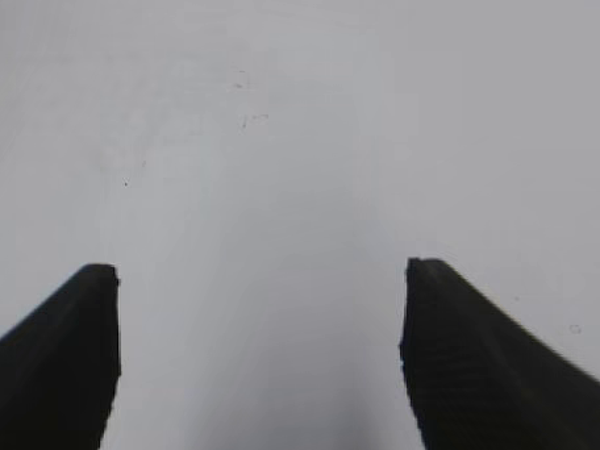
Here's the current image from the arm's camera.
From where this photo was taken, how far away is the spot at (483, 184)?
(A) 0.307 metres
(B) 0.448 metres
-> (B)
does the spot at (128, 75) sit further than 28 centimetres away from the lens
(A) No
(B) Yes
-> (B)
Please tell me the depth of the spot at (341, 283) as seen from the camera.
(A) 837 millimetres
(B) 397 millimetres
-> (B)
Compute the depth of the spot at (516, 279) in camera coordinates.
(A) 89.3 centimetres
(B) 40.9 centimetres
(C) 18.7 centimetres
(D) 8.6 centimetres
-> (B)
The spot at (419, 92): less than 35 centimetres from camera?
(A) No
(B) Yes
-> (A)
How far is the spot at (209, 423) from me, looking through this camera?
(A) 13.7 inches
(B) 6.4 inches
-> (A)
